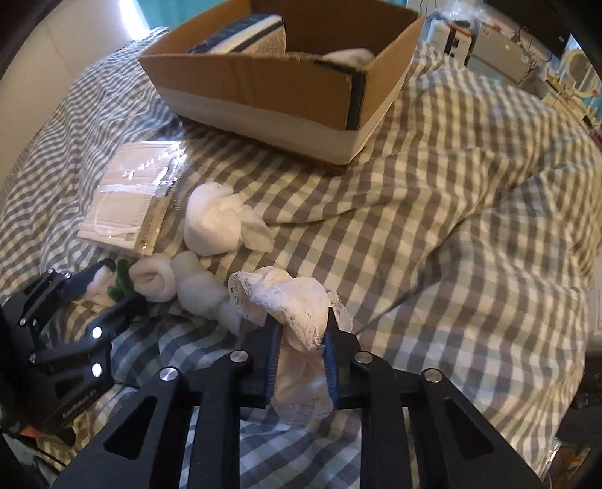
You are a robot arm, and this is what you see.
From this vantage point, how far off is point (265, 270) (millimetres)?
123 millimetres.

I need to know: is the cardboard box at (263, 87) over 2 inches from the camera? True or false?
True.

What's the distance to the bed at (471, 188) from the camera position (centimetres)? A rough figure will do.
16 centimetres.

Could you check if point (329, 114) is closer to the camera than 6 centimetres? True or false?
False.

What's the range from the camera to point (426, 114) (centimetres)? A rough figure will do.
18 centimetres.

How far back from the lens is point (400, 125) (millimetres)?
194 millimetres.

